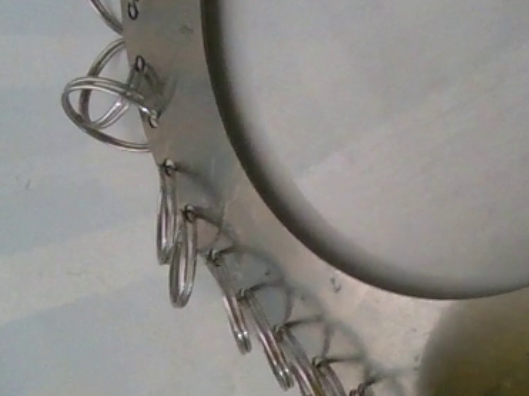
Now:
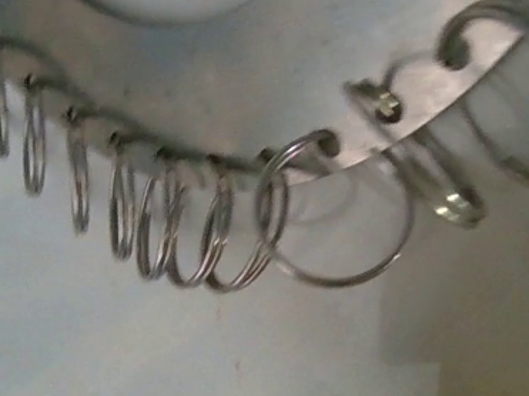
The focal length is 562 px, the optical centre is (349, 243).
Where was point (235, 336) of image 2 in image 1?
out of view
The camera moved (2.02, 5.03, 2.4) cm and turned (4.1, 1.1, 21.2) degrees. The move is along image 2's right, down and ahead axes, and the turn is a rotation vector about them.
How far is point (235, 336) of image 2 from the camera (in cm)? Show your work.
In image 1: out of view, so can't triangulate
Depth by eye ≈ 11.7 cm
